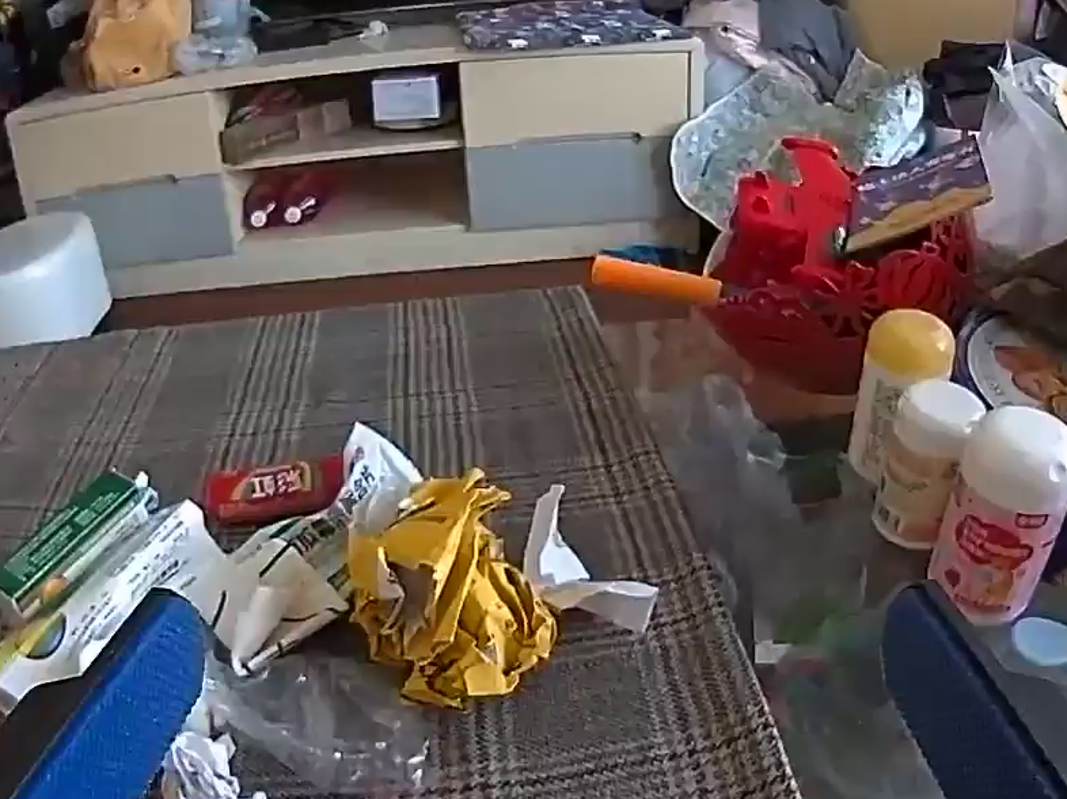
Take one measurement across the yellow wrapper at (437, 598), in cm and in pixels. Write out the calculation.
True size ≈ 7.6 cm
Opposite edges: (361, 629), (518, 567)
Apparent size = √((518 - 361)² + (629 - 567)²) = 169 px
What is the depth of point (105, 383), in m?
0.619
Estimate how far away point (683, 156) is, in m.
1.665
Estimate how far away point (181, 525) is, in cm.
37.0
